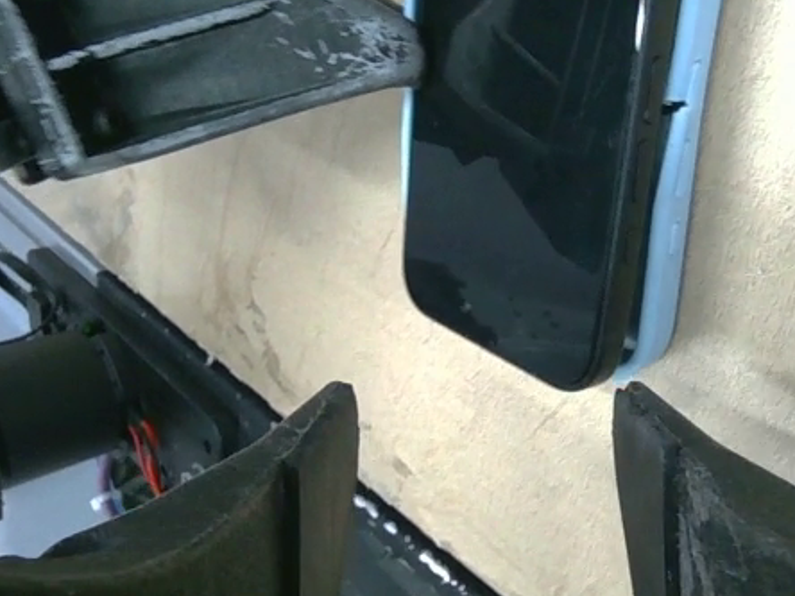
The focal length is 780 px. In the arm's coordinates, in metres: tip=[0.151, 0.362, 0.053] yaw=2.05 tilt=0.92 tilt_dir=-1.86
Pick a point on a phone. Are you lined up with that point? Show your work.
Phone: at (538, 111)
Going straight down, the gripper lands at: (571, 362)
Gap right in the picture: about -0.010 m
Gap up in the picture: about 0.052 m
Picture right, in the arm's axes = (cos(yaw), sin(yaw)) = (cos(2.05), sin(2.05)) = (-0.461, 0.887)
Picture up, in the arm's axes = (-sin(yaw), cos(yaw)) = (-0.887, -0.461)
Move = gap right * picture right + gap up * picture up = -0.010 * (-0.461, 0.887) + 0.052 * (-0.887, -0.461) = (-0.042, -0.033) m
Target = tip + move = (0.151, 0.362) + (-0.042, -0.033) = (0.109, 0.329) m
Length of the move = sqrt((-0.042)^2 + (-0.033)^2) = 0.053 m
Lined up (within 0.02 m)? 0.053 >= 0.02, so no
